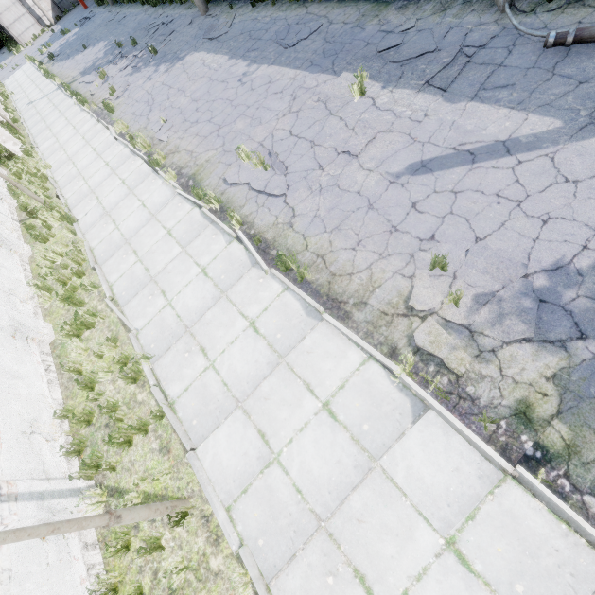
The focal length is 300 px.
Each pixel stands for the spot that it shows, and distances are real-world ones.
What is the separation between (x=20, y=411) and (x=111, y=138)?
36.3ft

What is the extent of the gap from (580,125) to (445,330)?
4228mm

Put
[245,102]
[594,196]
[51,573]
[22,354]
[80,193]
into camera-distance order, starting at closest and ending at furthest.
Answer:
[51,573] < [594,196] < [22,354] < [245,102] < [80,193]

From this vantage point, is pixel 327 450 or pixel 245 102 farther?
pixel 245 102

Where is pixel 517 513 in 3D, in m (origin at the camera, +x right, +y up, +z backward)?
(2.33, -2.28, -3.22)

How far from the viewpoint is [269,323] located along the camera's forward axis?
541 centimetres

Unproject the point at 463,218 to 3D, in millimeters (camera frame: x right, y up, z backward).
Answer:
(2722, 1306, -4983)

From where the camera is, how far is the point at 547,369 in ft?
12.1

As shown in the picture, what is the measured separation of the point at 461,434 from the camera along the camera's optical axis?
3.66 metres

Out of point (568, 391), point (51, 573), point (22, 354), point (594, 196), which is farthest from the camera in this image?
point (22, 354)

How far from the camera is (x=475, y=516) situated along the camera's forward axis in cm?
332

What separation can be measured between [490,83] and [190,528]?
31.2 feet

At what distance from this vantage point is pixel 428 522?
344cm

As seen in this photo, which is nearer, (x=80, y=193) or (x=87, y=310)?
(x=87, y=310)

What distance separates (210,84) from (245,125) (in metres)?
3.90

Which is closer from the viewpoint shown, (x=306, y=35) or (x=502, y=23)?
(x=502, y=23)

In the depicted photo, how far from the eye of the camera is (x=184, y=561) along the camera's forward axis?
415cm

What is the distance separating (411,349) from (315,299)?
1.78 meters

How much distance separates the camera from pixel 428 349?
4.19 metres

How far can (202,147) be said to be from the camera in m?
9.15

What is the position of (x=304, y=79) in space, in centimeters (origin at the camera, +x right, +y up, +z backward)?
(19, 634, -879)

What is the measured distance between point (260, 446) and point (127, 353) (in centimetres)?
371

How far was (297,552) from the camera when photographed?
12.3ft
